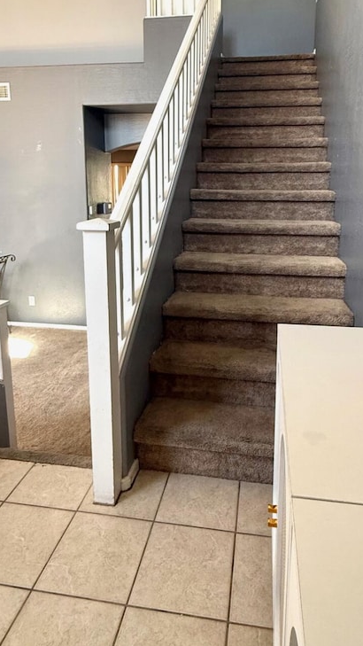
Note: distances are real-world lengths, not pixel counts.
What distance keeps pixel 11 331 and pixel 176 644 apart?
398 cm

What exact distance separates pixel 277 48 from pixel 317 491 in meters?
5.78

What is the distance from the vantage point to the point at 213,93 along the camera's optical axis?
3250 mm

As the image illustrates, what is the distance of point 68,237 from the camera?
4.39 m

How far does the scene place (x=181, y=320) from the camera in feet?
7.09

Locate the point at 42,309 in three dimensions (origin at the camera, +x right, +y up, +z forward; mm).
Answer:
(-1566, 196, 4734)

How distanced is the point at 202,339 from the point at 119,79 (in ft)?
9.59

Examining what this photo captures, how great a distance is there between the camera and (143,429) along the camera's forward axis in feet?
6.08

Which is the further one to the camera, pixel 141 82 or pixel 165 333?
pixel 141 82

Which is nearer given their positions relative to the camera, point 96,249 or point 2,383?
point 96,249

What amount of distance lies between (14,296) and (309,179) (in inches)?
139

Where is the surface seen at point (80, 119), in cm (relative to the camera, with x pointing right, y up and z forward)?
(-103, 208, 390)

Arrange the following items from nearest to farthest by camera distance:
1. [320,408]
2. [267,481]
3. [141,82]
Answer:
1. [320,408]
2. [267,481]
3. [141,82]

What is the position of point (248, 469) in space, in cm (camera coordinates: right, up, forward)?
(28, -58, 181)

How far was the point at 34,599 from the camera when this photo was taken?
4.60 feet

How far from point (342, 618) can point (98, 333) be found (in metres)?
1.15

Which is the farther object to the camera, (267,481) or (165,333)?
(165,333)

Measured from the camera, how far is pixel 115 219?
57.9 inches

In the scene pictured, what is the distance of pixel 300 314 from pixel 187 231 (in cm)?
89

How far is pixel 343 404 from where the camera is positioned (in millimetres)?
802

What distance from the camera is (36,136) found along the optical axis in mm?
4094

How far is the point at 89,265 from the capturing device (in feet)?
4.67

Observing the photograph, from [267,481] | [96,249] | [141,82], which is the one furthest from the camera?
[141,82]
